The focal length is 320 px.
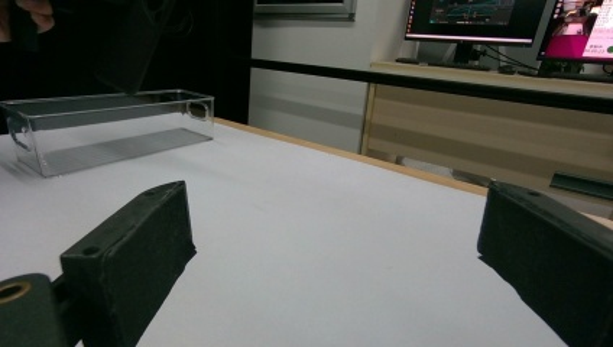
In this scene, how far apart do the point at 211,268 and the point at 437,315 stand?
0.166 metres

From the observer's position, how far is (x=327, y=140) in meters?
1.732

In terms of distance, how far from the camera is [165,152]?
1.564 ft

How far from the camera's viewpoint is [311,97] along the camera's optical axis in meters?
1.711

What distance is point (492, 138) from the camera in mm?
1320

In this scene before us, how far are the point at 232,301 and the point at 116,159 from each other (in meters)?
0.315

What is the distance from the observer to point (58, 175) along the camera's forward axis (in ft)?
1.217

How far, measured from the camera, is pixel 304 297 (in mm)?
220

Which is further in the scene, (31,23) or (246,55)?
(246,55)

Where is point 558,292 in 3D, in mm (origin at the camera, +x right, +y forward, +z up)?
(57, 70, -27)

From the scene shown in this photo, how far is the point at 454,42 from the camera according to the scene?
1.645 m

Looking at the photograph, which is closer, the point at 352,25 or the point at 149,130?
the point at 149,130

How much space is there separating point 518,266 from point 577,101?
1.091m

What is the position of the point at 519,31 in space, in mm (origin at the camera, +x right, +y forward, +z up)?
(1010, 1471, 670)

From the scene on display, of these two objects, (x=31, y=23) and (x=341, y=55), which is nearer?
(x=31, y=23)

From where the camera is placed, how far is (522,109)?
1228 mm

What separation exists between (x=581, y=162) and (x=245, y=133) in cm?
128.7
